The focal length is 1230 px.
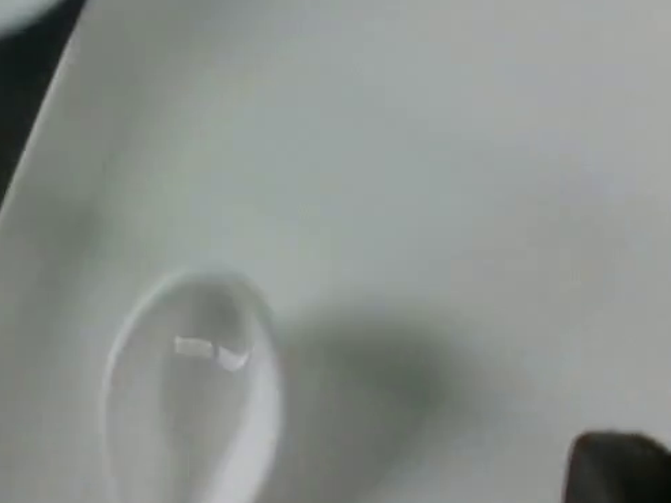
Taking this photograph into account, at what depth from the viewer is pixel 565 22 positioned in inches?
10.11

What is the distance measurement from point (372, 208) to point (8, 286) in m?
0.088

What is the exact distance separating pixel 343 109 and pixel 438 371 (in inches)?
2.41

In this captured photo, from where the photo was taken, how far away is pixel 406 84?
265mm

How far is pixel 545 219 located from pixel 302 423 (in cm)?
7.1

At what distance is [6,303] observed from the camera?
288 mm

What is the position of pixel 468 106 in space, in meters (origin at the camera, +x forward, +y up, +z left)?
(0.264, 0.031, -0.028)

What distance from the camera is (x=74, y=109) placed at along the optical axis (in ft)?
0.901

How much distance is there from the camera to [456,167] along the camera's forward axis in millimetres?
266

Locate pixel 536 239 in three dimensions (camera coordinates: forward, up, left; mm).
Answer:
(266, 3, -42)

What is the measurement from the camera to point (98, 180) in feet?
0.922

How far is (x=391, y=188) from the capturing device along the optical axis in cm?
27.0

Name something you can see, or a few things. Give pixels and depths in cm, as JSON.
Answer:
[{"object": "plate", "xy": [497, 103], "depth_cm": 26.3}]

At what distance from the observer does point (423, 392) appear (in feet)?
0.905
